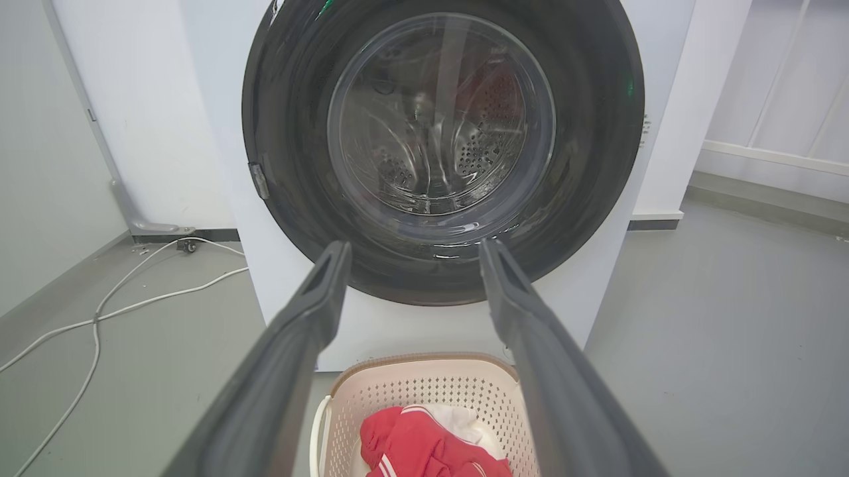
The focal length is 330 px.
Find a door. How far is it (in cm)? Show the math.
Position in the image: (597, 132)
Edges: (247, 153), (636, 153)
Size in the image = 636 - 247 = 389 px
Actual size ~ 49.0 cm
Distance from the camera = focal length * actual size / size in the image = 330 * 49.0 / 389 = 41.6 cm
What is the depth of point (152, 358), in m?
0.717
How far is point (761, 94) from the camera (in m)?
1.322
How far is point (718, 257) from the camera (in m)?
1.035
